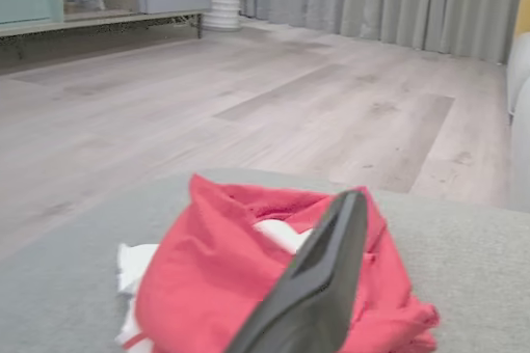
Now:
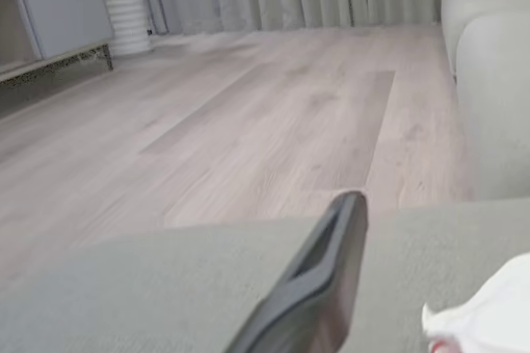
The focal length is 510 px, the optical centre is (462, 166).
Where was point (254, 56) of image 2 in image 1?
[328, 55]
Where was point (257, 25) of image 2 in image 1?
[336, 28]
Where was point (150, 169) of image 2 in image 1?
[219, 132]
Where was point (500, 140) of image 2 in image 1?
out of view
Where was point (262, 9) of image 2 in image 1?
[344, 16]
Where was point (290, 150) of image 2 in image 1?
[347, 145]
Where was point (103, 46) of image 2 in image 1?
[197, 15]
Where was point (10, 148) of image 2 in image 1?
[100, 84]
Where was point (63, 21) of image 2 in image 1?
out of view
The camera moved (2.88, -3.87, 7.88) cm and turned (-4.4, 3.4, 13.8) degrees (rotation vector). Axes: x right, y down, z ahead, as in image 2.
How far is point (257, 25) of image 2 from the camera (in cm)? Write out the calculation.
In image 1: (336, 28)
Lens distortion: small
With the camera's turn undone = (336, 28) rotated by (4.4, -3.4, -13.8) degrees = (265, 22)
Shift in x = 265 - 257 = 8 px, too small to triangulate
Depth by eye ≈ 347.2 cm
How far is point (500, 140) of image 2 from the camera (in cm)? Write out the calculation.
In image 1: out of view, so can't triangulate
Depth by eye ≈ 68.5 cm
